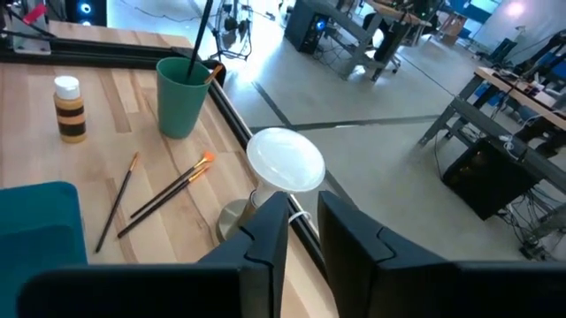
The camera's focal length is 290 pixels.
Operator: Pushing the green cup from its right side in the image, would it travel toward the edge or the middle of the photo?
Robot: the edge
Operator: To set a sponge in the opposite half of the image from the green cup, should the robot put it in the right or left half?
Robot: right
